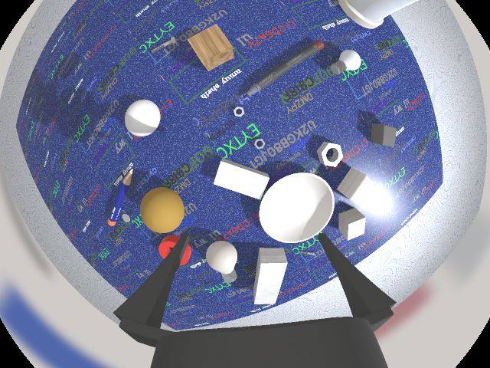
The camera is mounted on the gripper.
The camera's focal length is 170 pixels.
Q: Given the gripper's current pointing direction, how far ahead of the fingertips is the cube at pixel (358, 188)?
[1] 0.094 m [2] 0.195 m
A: 1
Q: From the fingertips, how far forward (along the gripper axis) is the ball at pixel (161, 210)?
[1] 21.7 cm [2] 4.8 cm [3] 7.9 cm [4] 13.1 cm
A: 3
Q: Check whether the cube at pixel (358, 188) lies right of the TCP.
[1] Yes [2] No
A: 1
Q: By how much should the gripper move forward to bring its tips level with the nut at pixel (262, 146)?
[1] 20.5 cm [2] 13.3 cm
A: 2
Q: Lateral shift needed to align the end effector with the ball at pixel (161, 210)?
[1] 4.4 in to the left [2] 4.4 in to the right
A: 1
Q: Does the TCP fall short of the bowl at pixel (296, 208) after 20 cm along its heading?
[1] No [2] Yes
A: 1
